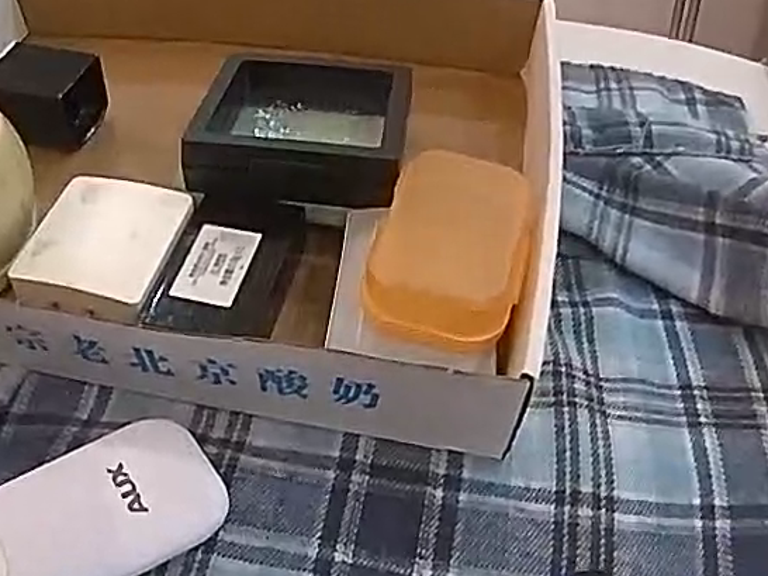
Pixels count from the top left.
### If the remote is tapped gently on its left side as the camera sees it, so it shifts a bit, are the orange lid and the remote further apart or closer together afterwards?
closer together

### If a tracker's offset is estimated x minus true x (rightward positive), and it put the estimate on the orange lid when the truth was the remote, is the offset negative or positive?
positive

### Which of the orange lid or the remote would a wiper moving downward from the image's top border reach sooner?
the orange lid

